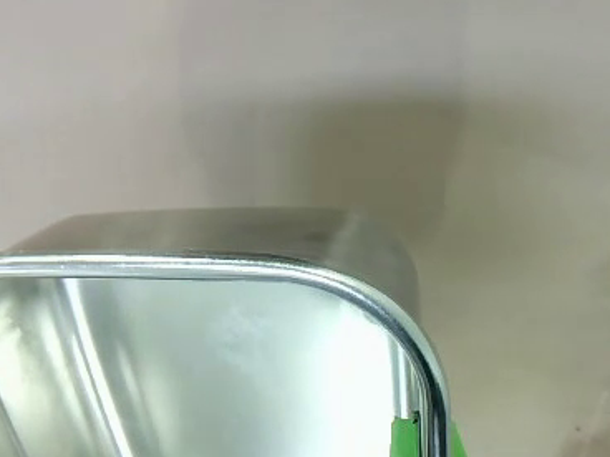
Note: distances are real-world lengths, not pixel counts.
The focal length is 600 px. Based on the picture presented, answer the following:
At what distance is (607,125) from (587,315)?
0.100m

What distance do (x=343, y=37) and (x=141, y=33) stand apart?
4.43 inches

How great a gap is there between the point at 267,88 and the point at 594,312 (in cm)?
20.5

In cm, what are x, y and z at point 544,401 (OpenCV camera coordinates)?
(13.2, 9.6, 30.4)

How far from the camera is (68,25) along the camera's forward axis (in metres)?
0.322

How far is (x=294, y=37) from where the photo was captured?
29.1cm

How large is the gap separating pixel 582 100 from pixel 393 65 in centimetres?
9.3

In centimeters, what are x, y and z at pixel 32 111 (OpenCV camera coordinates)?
(-16.9, -7.3, 34.2)

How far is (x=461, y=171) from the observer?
0.286m

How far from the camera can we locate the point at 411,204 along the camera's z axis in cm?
29.7

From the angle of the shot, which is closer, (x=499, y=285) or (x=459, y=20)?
(x=459, y=20)

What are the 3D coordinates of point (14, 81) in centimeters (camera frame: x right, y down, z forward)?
(-18.4, -9.3, 34.0)

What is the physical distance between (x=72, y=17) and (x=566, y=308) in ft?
1.050

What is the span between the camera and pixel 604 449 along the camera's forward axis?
0.990ft

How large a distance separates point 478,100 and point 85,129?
8.64 inches

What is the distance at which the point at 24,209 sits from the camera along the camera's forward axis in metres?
0.361

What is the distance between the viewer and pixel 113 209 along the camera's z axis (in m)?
0.344

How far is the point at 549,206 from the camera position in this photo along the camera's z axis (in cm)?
27.8

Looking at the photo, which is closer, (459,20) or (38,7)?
(459,20)

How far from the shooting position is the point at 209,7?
11.74 inches

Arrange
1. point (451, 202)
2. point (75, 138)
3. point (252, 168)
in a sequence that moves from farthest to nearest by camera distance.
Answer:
1. point (75, 138)
2. point (252, 168)
3. point (451, 202)

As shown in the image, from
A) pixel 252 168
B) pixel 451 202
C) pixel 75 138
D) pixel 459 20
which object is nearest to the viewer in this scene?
pixel 459 20
